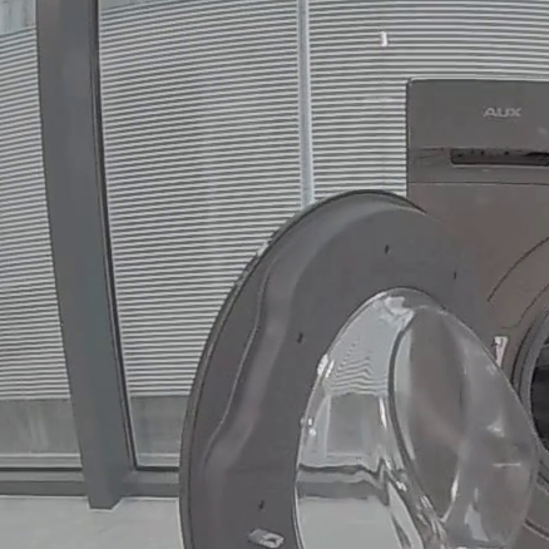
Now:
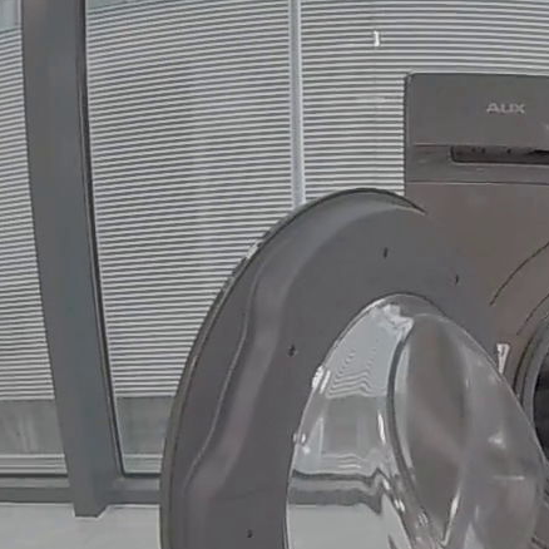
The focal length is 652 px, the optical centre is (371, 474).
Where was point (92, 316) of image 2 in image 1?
[104, 312]
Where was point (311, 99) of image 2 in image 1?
[320, 99]
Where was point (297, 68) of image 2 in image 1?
[306, 68]
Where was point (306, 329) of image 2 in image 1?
[313, 319]
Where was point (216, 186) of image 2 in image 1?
[225, 184]
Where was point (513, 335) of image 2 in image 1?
[510, 328]
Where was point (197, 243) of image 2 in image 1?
[207, 241]
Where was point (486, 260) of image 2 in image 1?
[485, 256]
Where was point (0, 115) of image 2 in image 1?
[14, 116]
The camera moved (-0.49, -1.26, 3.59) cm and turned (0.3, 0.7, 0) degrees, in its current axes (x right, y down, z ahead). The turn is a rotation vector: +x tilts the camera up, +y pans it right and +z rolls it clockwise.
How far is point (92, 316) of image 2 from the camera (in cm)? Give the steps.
In image 1: (104, 312)
Lens distortion: too large to triangulate
Depth by eye ~ 146.1 cm
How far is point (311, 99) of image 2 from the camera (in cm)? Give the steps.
In image 1: (320, 99)
Lens distortion: too large to triangulate
Depth by eye ~ 130.4 cm
